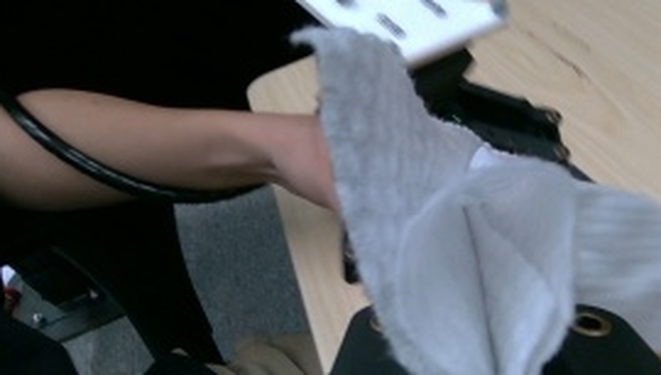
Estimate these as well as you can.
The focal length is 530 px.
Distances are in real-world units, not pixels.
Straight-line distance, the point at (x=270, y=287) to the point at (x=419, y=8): 109 cm.
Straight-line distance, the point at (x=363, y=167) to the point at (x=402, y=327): 3 cm.
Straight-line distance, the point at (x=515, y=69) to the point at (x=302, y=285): 25 cm.
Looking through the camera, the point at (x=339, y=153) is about 9 cm away.
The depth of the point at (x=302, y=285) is 35 cm.
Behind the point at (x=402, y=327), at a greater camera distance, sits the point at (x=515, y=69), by 37 cm.
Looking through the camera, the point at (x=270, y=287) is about 124 cm away.
